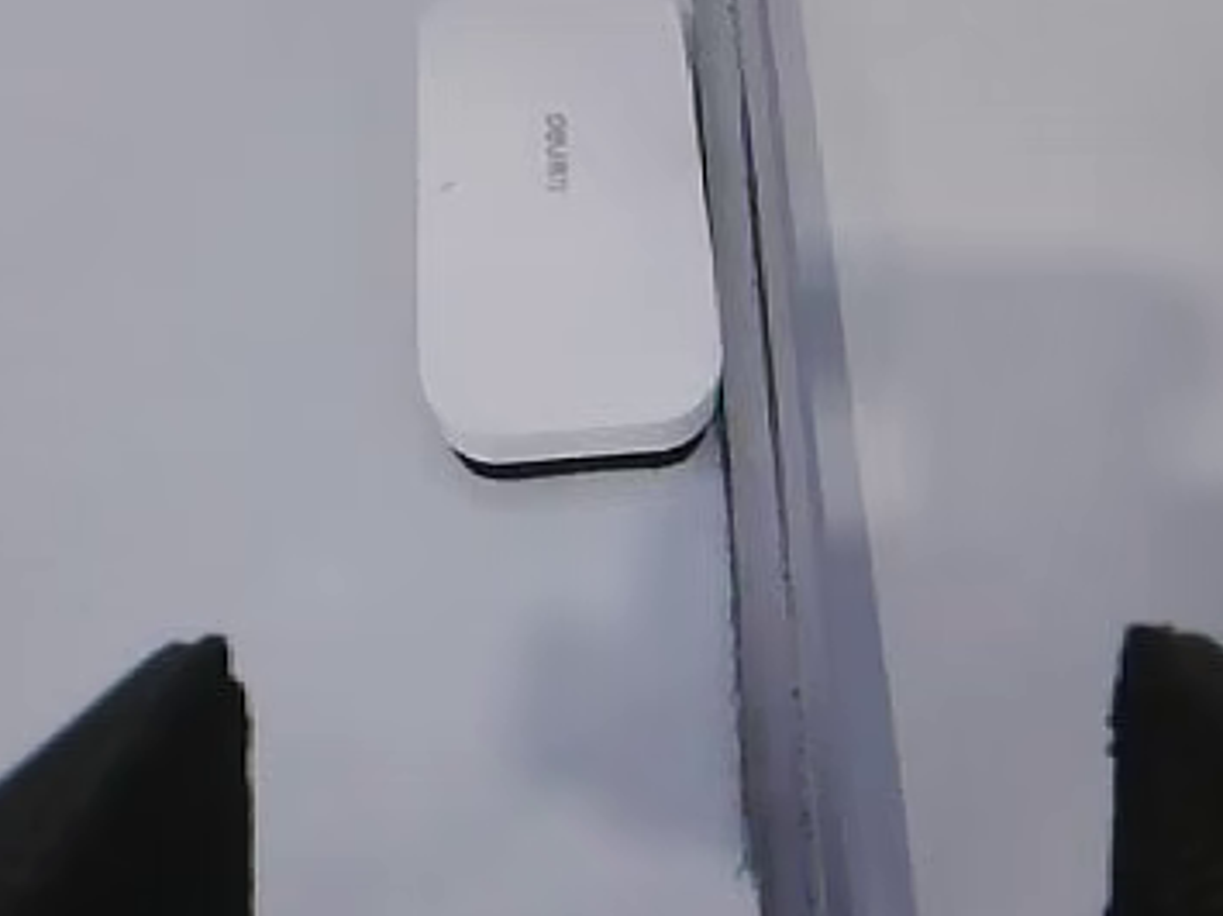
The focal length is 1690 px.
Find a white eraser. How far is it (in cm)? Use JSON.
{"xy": [566, 266], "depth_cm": 35.8}
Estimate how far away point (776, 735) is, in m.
0.316
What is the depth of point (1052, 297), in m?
0.382
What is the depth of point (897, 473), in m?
0.355
